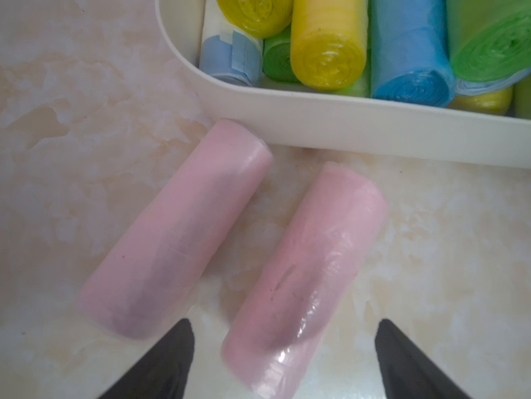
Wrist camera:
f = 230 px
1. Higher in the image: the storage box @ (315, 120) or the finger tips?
the storage box @ (315, 120)
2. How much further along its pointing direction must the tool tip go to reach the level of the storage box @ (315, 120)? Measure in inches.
3.0
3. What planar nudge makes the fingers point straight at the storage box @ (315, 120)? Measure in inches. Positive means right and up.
(+0.7, +2.7)
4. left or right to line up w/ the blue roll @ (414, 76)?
right
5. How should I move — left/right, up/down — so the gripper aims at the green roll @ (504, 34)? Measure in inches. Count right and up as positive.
(+3.8, +4.1)
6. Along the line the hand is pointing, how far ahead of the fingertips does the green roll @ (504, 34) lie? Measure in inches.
2.3
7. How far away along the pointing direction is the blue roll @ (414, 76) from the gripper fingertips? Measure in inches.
2.9
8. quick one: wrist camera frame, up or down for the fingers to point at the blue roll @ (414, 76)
up
